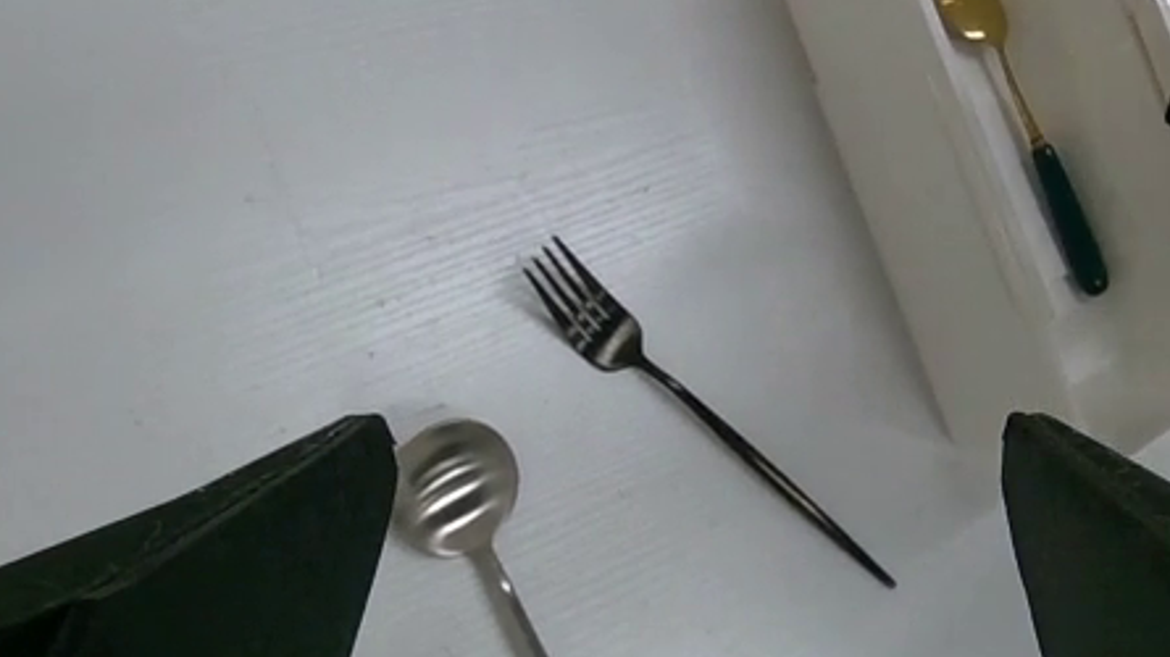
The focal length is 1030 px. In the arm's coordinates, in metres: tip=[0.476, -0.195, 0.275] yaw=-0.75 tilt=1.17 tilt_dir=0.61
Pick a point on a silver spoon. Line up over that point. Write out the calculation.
Silver spoon: at (456, 495)
Spot straight below the gripper: (408, 514)
Error right in the image ≈ 0.016 m
Error up in the image ≈ 0.007 m
Image right, in the arm's axes = (cos(yaw), sin(yaw)) = (cos(-0.75), sin(-0.75)) = (0.732, -0.682)
Image up, in the arm's axes = (-sin(yaw), cos(yaw)) = (0.682, 0.732)
Move = error right × image right + error up × image up = 0.016 × (0.732, -0.682) + 0.007 × (0.682, 0.732) = (0.016, -0.006) m
New position = tip + move = (0.476, -0.195) + (0.016, -0.006) = (0.492, -0.201) m
Distance to move = √(0.016² + (-0.006)²) = 0.017 m
Lined up already (within 0.02 m)? 0.017 < 0.02, so yes
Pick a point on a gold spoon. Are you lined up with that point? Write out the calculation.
Gold spoon: at (971, 9)
Spot straight below the gripper: (408, 514)
Error right in the image ≈ 0.259 m
Error up in the image ≈ 0.256 m
Image right, in the arm's axes = (cos(yaw), sin(yaw)) = (cos(-0.75), sin(-0.75)) = (0.732, -0.682)
Image up, in the arm's axes = (-sin(yaw), cos(yaw)) = (0.682, 0.732)
Move = error right × image right + error up × image up = 0.259 × (0.732, -0.682) + 0.256 × (0.682, 0.732) = (0.364, 0.011) m
New position = tip + move = (0.476, -0.195) + (0.364, 0.011) = (0.840, -0.184) m
Distance to move = √(0.364² + 0.011²) = 0.364 m
Lined up (within 0.02 m)? 0.364 ≥ 0.02, so no
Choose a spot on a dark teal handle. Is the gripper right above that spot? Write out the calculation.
Dark teal handle: at (1071, 224)
Spot straight below the gripper: (408, 514)
Error right in the image ≈ 0.318 m
Error up in the image ≈ 0.151 m
Image right, in the arm's axes = (cos(yaw), sin(yaw)) = (cos(-0.75), sin(-0.75)) = (0.732, -0.682)
Image up, in the arm's axes = (-sin(yaw), cos(yaw)) = (0.682, 0.732)
Move = error right × image right + error up × image up = 0.318 × (0.732, -0.682) + 0.151 × (0.682, 0.732) = (0.336, -0.106) m
New position = tip + move = (0.476, -0.195) + (0.336, -0.106) = (0.812, -0.301) m
Distance to move = √(0.336² + (-0.106)²) = 0.352 m
Lined up (within 0.02 m)? 0.352 ≥ 0.02, so no
